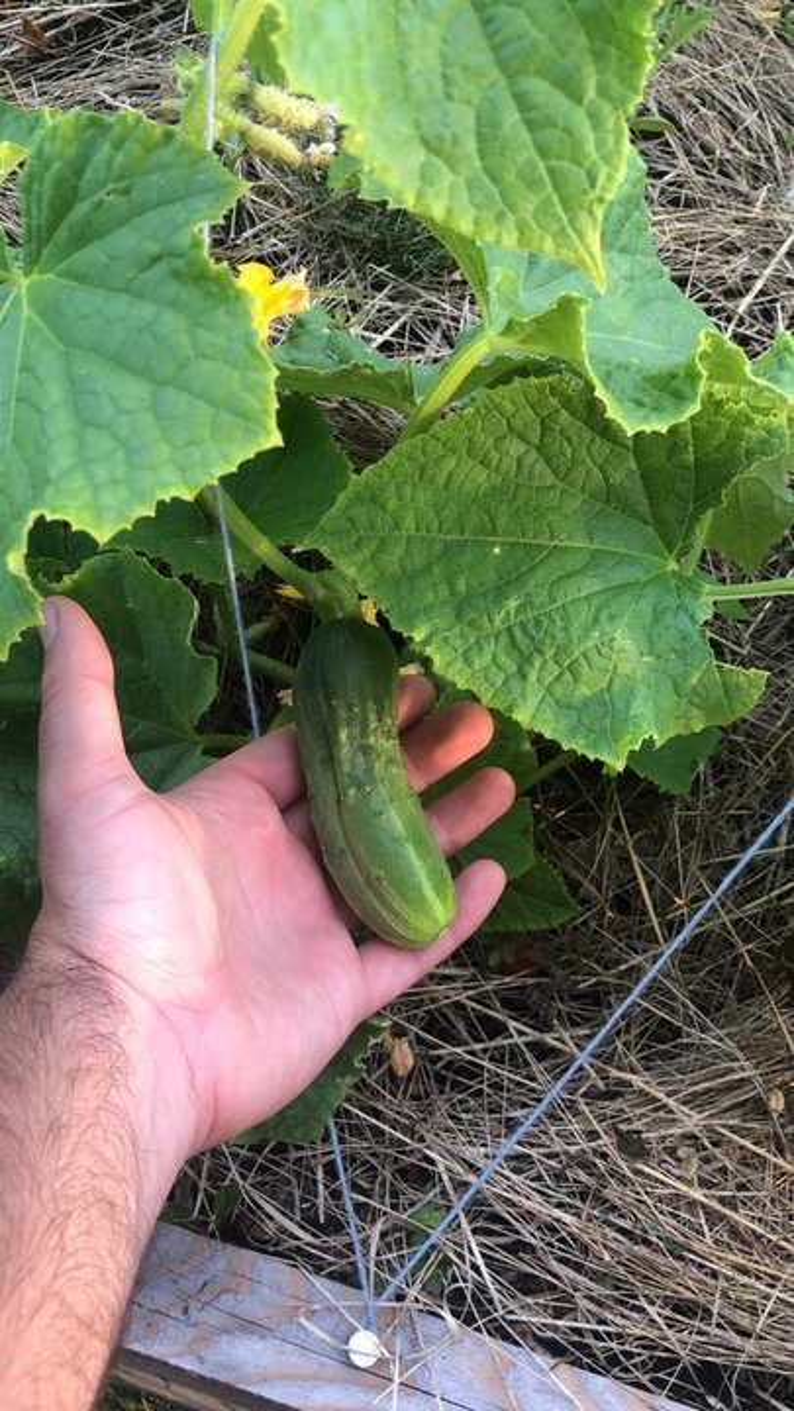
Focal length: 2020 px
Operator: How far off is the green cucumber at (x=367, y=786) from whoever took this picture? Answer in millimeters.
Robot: 716
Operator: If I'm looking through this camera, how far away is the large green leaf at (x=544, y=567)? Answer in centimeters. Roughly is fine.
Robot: 68
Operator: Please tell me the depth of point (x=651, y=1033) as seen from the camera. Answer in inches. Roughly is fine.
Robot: 37
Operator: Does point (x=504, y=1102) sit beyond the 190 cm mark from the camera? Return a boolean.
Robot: false
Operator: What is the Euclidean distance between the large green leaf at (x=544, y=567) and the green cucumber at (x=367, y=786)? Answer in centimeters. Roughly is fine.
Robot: 10
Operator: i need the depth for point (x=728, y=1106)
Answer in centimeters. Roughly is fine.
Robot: 91
